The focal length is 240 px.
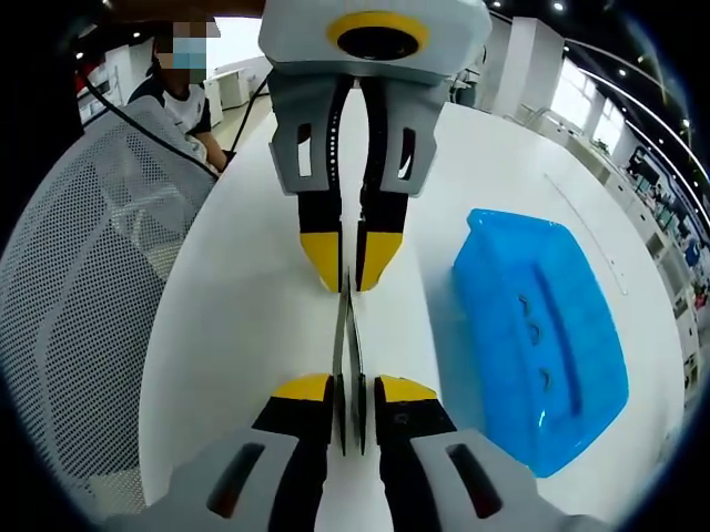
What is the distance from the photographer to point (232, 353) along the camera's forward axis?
0.417ft

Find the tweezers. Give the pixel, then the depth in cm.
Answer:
(345, 334), 14.2 cm

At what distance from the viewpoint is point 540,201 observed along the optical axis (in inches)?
10.61

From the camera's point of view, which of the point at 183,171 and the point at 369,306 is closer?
the point at 369,306

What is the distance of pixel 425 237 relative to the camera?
0.20 m

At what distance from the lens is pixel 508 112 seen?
8.411 ft

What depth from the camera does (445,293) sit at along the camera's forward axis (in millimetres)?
163

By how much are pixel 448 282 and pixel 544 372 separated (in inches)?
4.30

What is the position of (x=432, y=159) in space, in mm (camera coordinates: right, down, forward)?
(37, -56, 103)

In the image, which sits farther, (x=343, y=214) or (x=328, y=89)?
(x=343, y=214)

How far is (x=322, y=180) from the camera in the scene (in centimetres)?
10.5

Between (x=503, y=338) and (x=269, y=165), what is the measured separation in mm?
294

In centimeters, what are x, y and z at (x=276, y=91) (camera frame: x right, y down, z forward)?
(-3.6, -8.1, 7.8)

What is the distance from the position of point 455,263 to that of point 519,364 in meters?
0.10

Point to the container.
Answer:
[555,345]

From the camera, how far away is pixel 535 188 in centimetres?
29.1

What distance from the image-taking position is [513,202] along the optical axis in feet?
0.83

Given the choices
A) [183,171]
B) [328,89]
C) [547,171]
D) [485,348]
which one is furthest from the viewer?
[547,171]

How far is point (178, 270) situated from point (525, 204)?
0.41 metres
